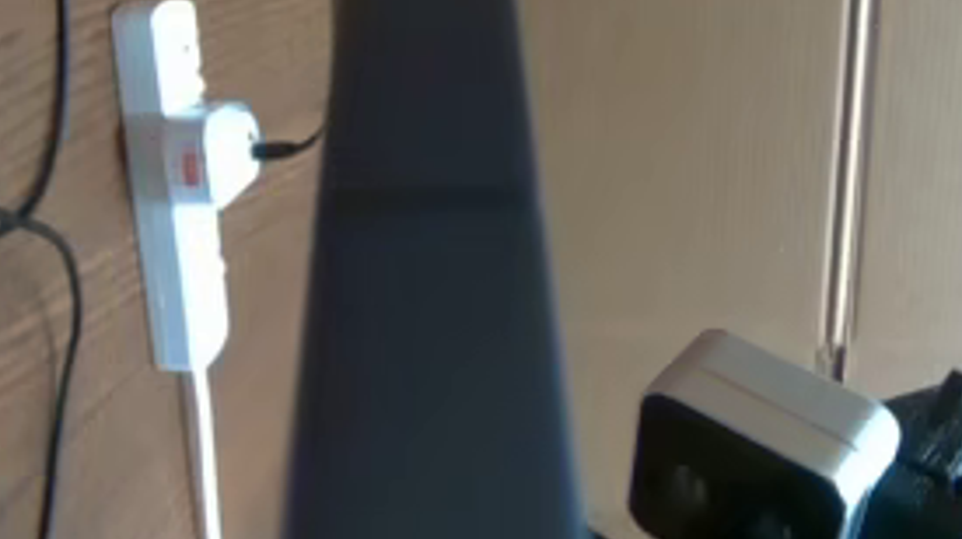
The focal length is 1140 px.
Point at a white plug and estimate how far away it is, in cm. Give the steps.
Position in the image: (187, 138)
Edge pixels: (130, 190), (252, 176)
Span in the image = sqrt((252 - 130)^2 + (190 - 176)^2) = 123 px
Real span ≈ 6.5 cm
Depth = focal length * real span / span in the image = 1140 * 6.5 / 123 = 60.2 cm
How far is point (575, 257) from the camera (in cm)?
100.7
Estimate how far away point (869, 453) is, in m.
0.204
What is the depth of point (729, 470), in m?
0.211
